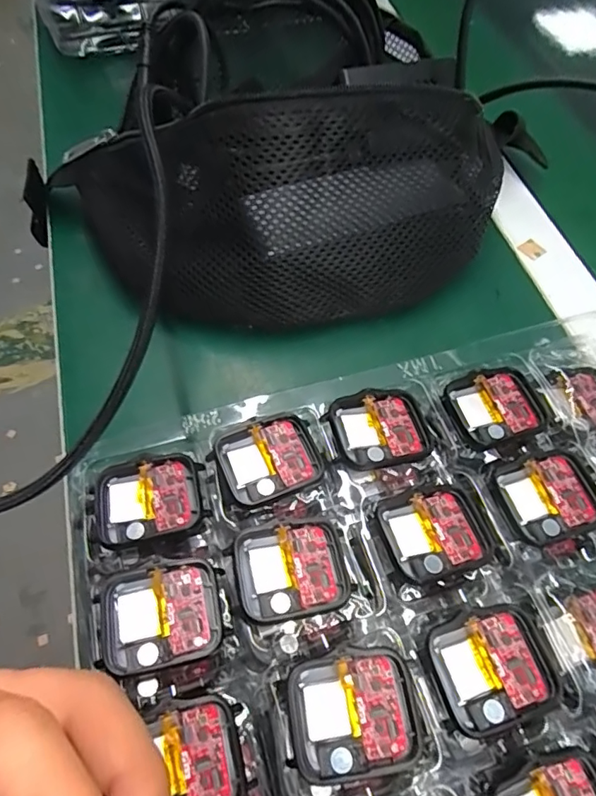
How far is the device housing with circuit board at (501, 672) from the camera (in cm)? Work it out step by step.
Opposite edges: (462, 612), (515, 727)
Real span: about 4.7 cm
Span in the image = sqrt((515 - 462)^2 + (727 - 612)^2) = 127 px
Focal length: about 510 px
Depth = focal length * real span / span in the image = 510 * 4.7 / 127 = 18.9 cm
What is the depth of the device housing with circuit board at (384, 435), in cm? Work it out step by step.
Opposite edges: (331, 430), (426, 430)
Real span: about 4.4 cm
Span in the image = 426 - 331 = 95 px
Depth = focal length * real span / span in the image = 510 * 4.4 / 95 = 23.6 cm
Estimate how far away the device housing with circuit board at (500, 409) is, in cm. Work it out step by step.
Opposite edges: (454, 428), (532, 389)
Real span: about 4.2 cm
Span in the image = sqrt((532 - 454)^2 + (428 - 389)^2) = 87 px
Depth = focal length * real span / span in the image = 510 * 4.2 / 87 = 24.6 cm
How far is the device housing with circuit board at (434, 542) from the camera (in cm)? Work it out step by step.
Opposite edges: (417, 489), (450, 579)
Real span: about 4.0 cm
Span in the image = sqrt((450 - 417)^2 + (579 - 489)^2) = 96 px
Depth = focal length * real span / span in the image = 510 * 4.0 / 96 = 21.2 cm
